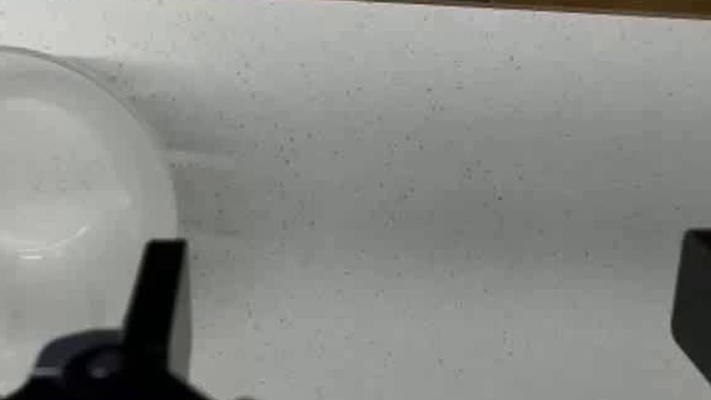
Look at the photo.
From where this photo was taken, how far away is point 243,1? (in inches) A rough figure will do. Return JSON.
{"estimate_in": 22}

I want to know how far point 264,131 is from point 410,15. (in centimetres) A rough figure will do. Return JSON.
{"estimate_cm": 12}

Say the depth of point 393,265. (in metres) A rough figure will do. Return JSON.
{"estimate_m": 0.64}

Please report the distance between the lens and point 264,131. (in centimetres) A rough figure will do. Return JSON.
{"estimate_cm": 59}

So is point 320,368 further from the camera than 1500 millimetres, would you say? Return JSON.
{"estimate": false}

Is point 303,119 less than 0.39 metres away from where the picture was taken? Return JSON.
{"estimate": false}

